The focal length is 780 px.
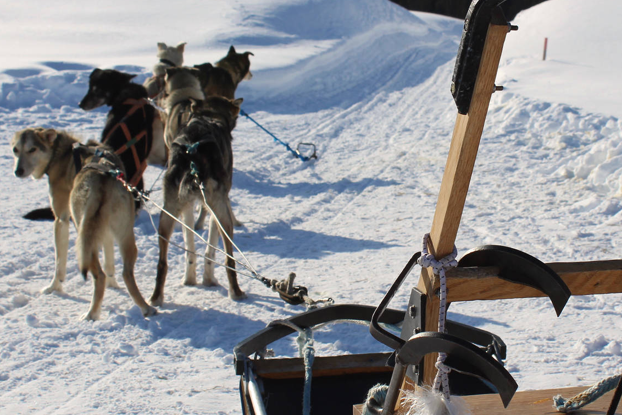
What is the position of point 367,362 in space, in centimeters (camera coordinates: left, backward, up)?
(-23, -313, -62)

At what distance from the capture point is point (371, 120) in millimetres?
13155

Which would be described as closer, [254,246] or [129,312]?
[129,312]

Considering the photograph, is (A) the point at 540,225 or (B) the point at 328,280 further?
(A) the point at 540,225

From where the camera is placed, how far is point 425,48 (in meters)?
25.0

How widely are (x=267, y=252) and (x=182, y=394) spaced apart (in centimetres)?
245

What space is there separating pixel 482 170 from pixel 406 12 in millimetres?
29866

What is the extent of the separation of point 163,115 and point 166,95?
1.02 feet

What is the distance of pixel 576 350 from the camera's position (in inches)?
153

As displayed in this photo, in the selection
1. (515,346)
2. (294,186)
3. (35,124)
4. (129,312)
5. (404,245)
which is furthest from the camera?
(35,124)

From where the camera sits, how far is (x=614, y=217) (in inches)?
252

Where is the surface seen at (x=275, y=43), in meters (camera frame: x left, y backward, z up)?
(0.99, -22.19, 4.60)

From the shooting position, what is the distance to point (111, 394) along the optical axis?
3.67m

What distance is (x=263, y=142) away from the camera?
10755 mm

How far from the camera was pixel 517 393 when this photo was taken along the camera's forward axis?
183 centimetres

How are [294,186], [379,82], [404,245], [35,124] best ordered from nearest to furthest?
[404,245] → [294,186] → [35,124] → [379,82]

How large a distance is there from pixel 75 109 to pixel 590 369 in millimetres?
9999

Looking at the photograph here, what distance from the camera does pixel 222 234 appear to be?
17.2 feet

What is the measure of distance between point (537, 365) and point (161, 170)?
6.66m

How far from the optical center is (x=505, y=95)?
12.8m

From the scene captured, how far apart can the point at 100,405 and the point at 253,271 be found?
3.65ft

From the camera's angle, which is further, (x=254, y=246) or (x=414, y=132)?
(x=414, y=132)

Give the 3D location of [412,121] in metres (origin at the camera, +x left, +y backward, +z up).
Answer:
(-1.64, -12.50, 1.38)
